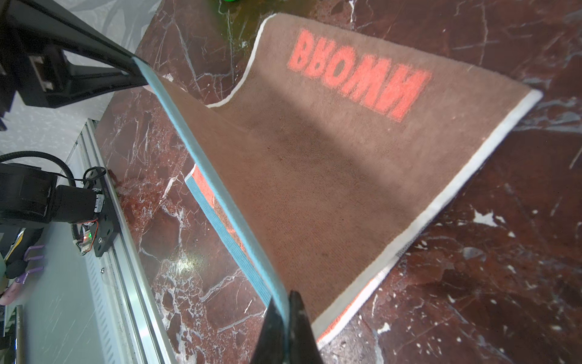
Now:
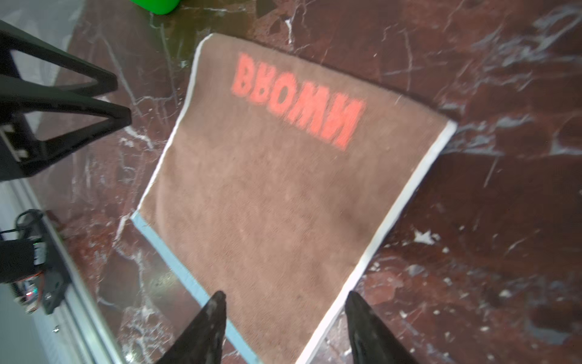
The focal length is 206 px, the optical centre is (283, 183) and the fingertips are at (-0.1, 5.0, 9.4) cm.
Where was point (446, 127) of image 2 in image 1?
[529, 93]
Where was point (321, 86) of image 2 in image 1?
[382, 58]
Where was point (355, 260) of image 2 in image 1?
[402, 229]
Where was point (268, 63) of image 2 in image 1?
[327, 38]
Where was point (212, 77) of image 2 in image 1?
[270, 53]
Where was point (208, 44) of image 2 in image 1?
[271, 21]
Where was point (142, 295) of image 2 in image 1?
[179, 249]
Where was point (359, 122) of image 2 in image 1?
[422, 92]
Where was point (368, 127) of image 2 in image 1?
[431, 97]
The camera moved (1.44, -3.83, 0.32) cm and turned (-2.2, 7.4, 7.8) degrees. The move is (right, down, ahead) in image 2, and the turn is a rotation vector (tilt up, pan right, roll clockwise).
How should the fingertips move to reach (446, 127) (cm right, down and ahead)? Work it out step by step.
Match in image 1: (529, 93)
Lens distortion: small
Without the rotation = (529, 93) rotated by (2.2, -7.4, -7.8) degrees = (464, 68)
Disparity in y = 68 - 127 = -59 px
Pixels from centre = 68 - 183 = -115 px
Depth = (focal length * move down - pixels from centre * move ahead) / disparity = (206 * (-3.83) - (-115) * 0.32) / (-59) = (-788.98 - (-36.8)) / (-59) = -752.18 / (-59) = 12.7 cm
Right of the camera ≈ 10.1 cm
Down from the camera ≈ -3.2 cm
Offset = (right, down, depth) - fingertips = (10.1, -3.2, 12.7) - (-0.1, 5.0, 9.4) = (10.2, -8.2, 3.3) cm
If I closed now, would that point be between the fingertips? no
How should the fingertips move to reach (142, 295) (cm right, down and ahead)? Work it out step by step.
Match in image 1: (179, 249)
Lens distortion: small, but non-square pixels can throw off triangulation
Estimated depth ≈ 26.1 cm
Right of the camera ≈ -17.9 cm
Down from the camera ≈ 13.3 cm
Offset = (right, down, depth) - fingertips = (-17.9, 13.3, 26.1) - (-0.1, 5.0, 9.4) = (-17.8, 8.3, 16.7) cm
If I closed now, would that point be between the fingertips? no
